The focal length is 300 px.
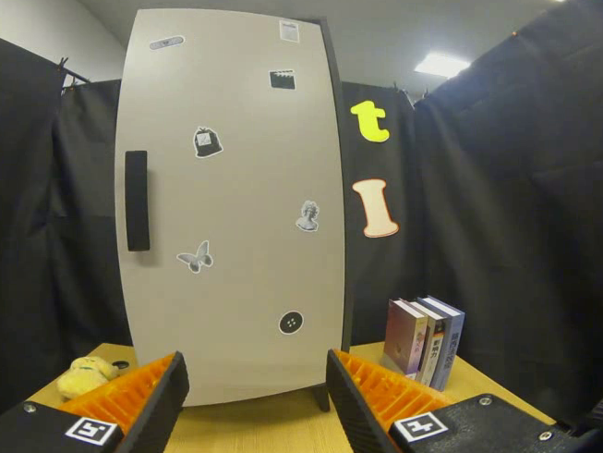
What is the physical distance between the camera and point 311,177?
377 mm

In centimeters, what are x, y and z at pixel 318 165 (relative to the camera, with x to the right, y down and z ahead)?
(2.3, -9.0, 37.9)

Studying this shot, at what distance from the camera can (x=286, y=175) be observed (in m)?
0.365

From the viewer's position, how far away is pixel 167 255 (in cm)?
30.9

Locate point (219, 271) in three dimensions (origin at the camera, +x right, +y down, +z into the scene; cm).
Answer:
(-9.3, 5.9, 33.5)

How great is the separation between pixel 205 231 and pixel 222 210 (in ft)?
0.111

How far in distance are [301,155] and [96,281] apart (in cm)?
94.4

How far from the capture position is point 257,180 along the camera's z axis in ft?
1.152

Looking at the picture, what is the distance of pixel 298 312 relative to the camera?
37.7 centimetres

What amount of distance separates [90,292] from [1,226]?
0.440m

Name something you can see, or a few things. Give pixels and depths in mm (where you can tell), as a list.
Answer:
- dark curtain (548,208)
- shut cabinet door (230,208): 339 mm

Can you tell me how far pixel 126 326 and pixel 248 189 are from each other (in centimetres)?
92.4

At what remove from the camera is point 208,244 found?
329mm

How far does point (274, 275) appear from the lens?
0.363 m

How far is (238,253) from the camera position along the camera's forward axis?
344mm
